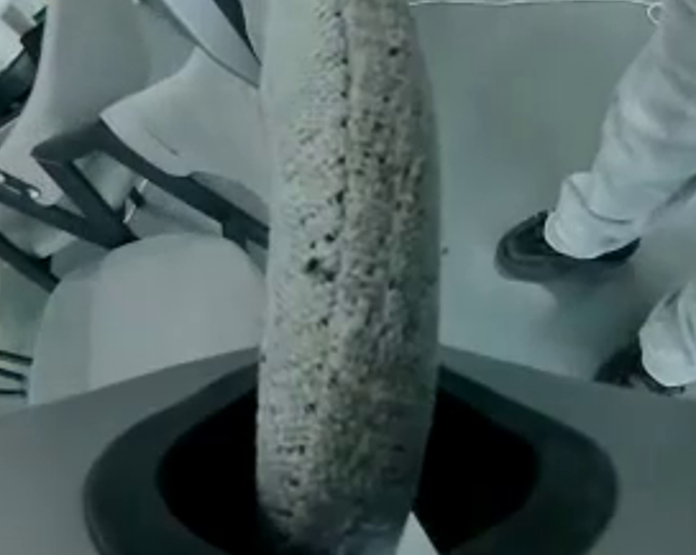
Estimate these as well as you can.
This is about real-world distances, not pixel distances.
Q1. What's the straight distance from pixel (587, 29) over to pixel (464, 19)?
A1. 43.3 cm or so.

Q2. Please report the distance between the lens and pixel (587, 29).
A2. Estimated at 98.3 cm.

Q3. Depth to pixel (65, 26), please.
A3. Approximately 33.8 cm.

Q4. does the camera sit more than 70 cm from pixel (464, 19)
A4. yes

